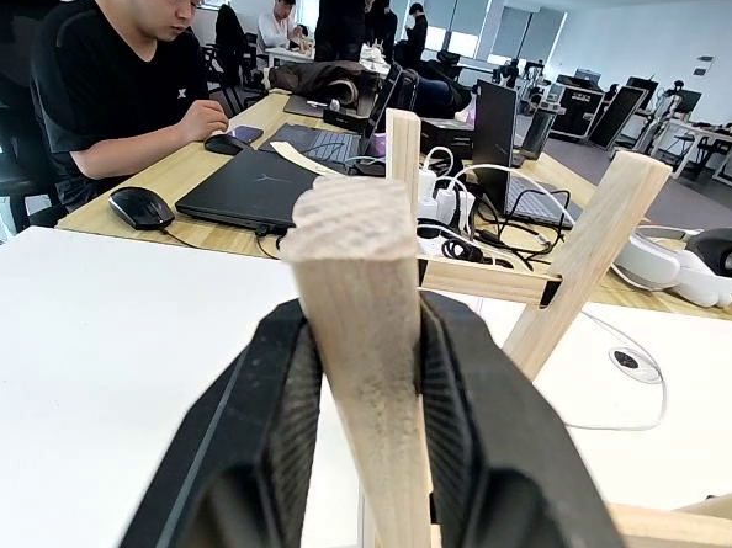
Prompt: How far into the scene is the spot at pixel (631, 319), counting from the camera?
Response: 52.4 centimetres.

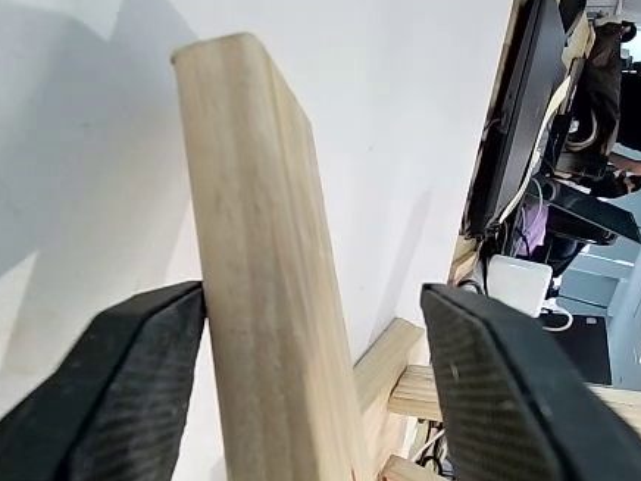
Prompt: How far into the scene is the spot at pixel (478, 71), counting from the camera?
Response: 37.4 centimetres.

